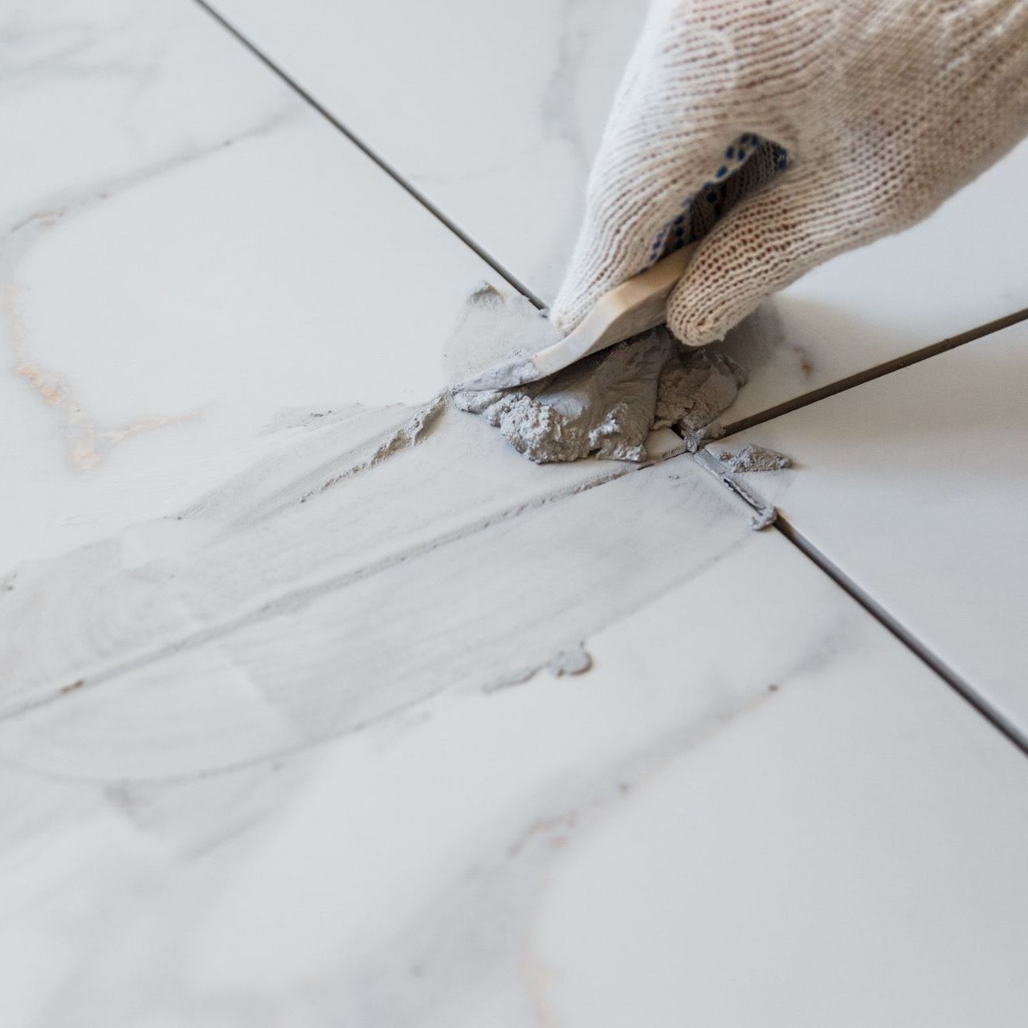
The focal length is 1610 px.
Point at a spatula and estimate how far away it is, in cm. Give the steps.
Pixel: (597, 326)
Edge pixels: (458, 389), (693, 248)
Apparent size = √((693 − 458)² + (389 − 248)²) = 274 px
Physical size ≈ 8.0 cm
Depth = focal length × physical size / apparent size = 1610 × 8.0 / 274 = 47.0 cm
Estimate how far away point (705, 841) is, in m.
0.41
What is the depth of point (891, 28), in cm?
40.9
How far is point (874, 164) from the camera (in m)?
0.43
